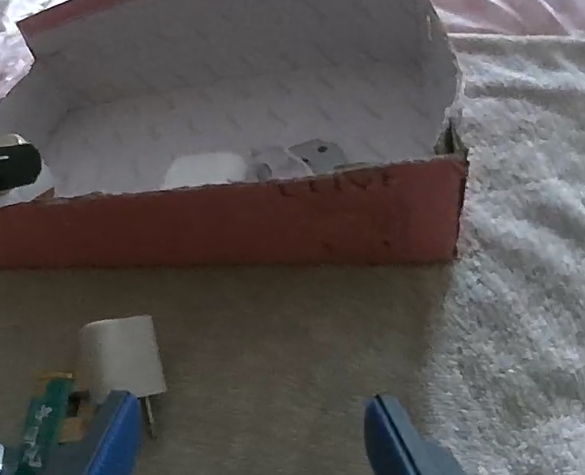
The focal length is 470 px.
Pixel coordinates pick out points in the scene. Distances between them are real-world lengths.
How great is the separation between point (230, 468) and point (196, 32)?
0.261 m

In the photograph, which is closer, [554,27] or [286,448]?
[286,448]

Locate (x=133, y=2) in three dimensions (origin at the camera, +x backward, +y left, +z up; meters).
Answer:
(-0.269, 0.100, 0.158)

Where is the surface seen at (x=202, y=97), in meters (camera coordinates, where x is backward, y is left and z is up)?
(-0.300, 0.059, 0.095)

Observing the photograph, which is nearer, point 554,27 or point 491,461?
point 491,461

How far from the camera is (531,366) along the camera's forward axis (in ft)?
0.477

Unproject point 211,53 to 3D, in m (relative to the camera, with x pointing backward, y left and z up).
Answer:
(-0.297, 0.052, 0.126)

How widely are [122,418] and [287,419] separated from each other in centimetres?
6.9

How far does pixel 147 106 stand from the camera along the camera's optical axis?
1.018 feet

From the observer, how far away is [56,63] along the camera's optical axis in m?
0.306

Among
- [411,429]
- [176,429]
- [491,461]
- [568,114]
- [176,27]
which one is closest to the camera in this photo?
[411,429]

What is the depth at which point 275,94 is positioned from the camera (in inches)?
11.17

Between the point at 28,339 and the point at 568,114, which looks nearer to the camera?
the point at 28,339

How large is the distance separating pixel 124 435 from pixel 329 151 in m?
0.167

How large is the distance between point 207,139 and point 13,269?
13.5 cm

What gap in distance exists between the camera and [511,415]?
0.136 meters

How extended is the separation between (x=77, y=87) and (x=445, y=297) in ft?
0.997

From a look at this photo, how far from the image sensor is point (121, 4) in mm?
269

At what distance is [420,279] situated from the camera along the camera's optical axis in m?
0.179

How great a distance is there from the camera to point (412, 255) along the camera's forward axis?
0.180m

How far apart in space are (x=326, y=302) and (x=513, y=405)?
0.267 ft

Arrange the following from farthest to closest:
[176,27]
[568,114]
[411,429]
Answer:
[176,27], [568,114], [411,429]

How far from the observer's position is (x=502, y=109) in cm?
24.1
